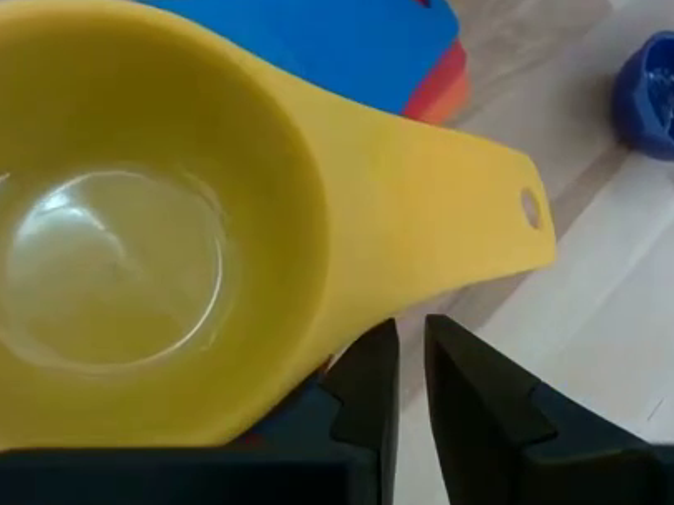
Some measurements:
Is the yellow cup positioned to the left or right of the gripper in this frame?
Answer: Left
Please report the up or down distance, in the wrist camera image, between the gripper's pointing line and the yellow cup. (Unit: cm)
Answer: Up 2.5 centimeters
